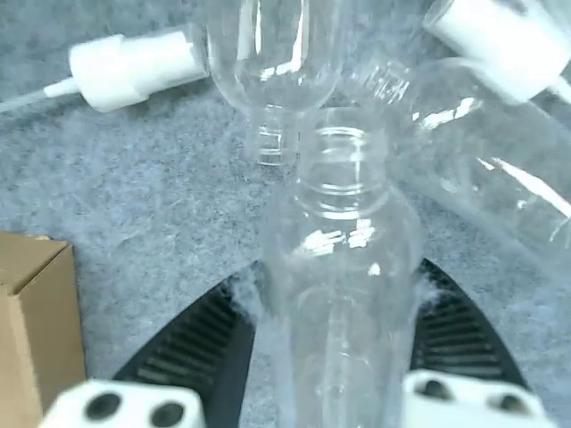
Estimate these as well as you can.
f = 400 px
Compute the depth of the spot at pixel (x=229, y=203) in camera coordinates. (in cm) Roughly is fine. Reply in plain English.
Answer: Relative to the camera, the spot at pixel (x=229, y=203) sits at a depth of 17 centimeters.
What distance is the spot at pixel (x=260, y=187) from the camera at (cm)? Roughly is fine. Reply in plain English.
Answer: From where the picture was taken, the spot at pixel (x=260, y=187) is about 17 centimeters away.
How far away does the spot at pixel (x=133, y=398) sit from the point where this was shot (cm)? Roughly is fine. Reply in plain English.
Answer: The spot at pixel (x=133, y=398) appears at a camera distance of 7 centimeters.
Depth of the spot at pixel (x=297, y=30) from the viewer (cm)? Roughly is fine. Reply in plain English.
Answer: From where the picture was taken, the spot at pixel (x=297, y=30) is about 14 centimeters away.
For this image, is the spot at pixel (x=42, y=124) less than 29 centimeters away from the camera? True or false?
Answer: true
For this image, determine the depth of the spot at pixel (x=473, y=68). (in cm) Roughly is fine. Reply in plain English.
Answer: The spot at pixel (x=473, y=68) appears at a camera distance of 13 centimeters.
Along the viewing direction, how far away is the spot at pixel (x=183, y=330) (cm)? Roughly is fine. Reply in plain English.
Answer: Judging by eye, the spot at pixel (x=183, y=330) is 10 centimeters from the camera.
